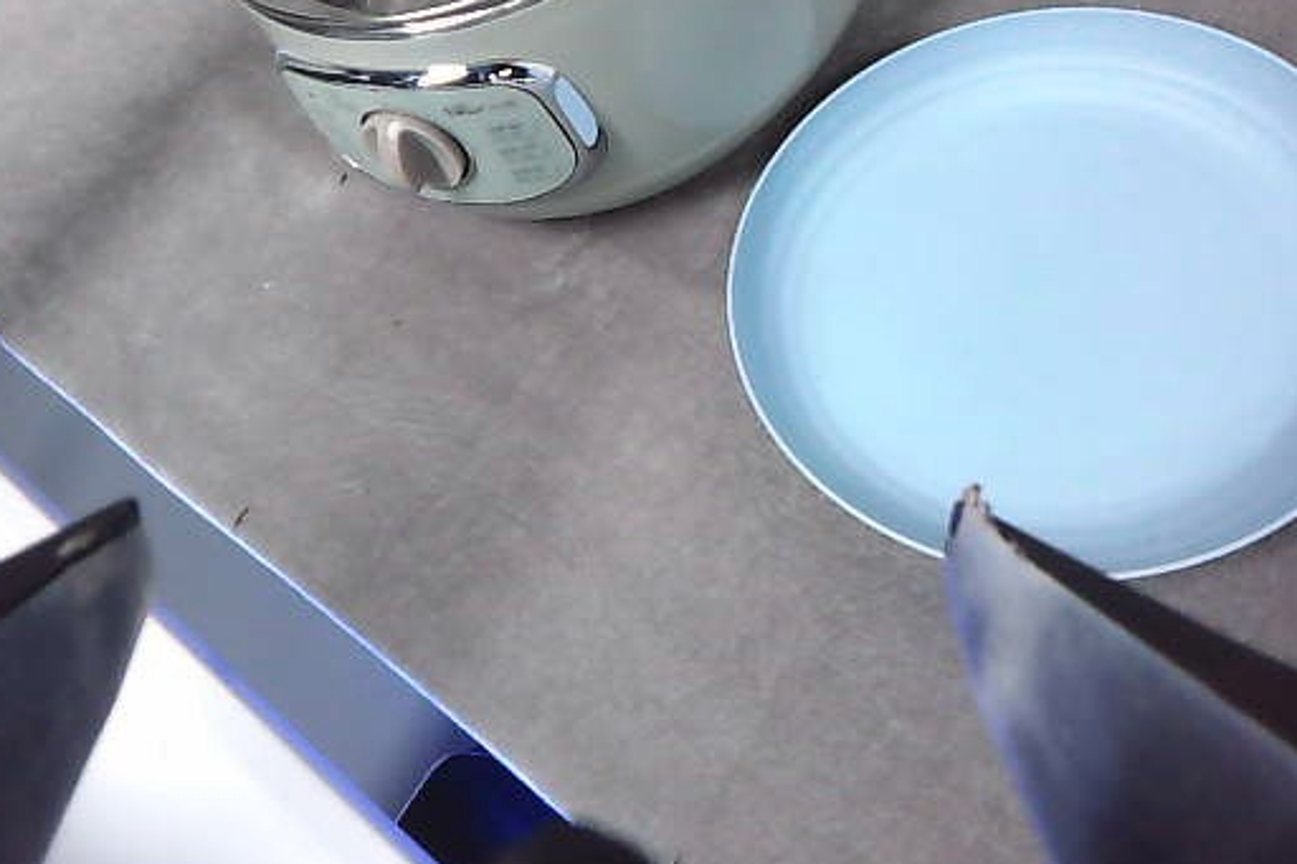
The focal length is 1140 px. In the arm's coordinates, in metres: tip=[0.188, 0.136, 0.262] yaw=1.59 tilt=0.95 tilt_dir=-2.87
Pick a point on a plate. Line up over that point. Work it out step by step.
Plate: pixel (1055, 274)
Where the gripper would land: (822, 814)
Offset right in the picture ≈ 0.096 m
Offset up in the picture ≈ 0.160 m
Picture right, in the arm's axes = (cos(yaw), sin(yaw)) = (cos(1.59), sin(1.59)) = (-0.019, 1.000)
Picture up, in the arm's axes = (-sin(yaw), cos(yaw)) = (-1.000, -0.019)
Move = offset right × picture right + offset up × picture up = 0.096 × (-0.019, 1.000) + 0.160 × (-1.000, -0.019) = (-0.162, 0.093) m
New position = tip + move = (0.188, 0.136) + (-0.162, 0.093) = (0.026, 0.229) m
Distance to move = √((-0.162)² + 0.093²) = 0.187 m
Already lined up (within 0.02 m)? 0.187 ≥ 0.02, so no
